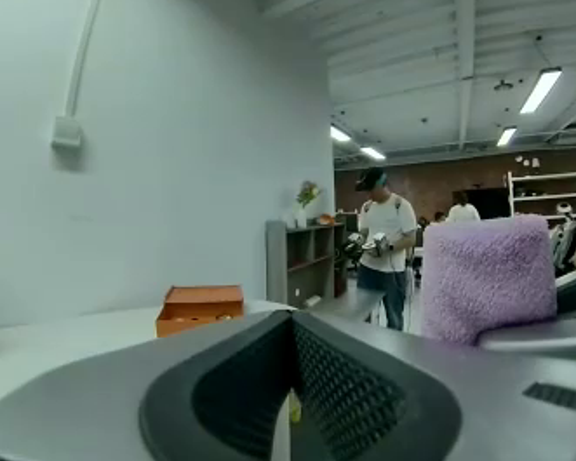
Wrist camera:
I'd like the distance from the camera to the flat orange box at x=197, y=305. 79.3 centimeters.
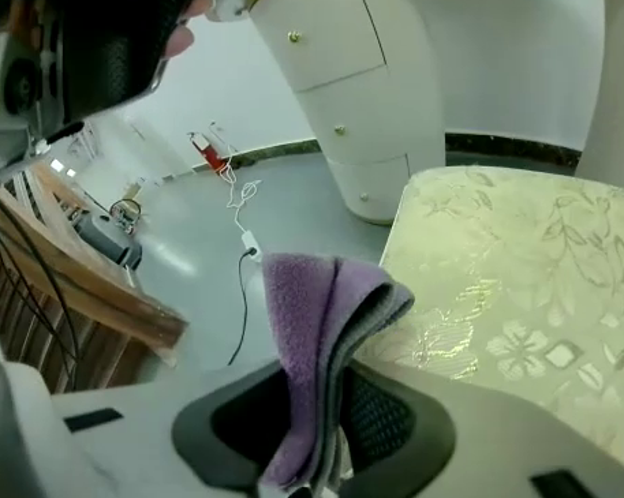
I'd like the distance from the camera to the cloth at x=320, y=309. 8.8 centimeters.
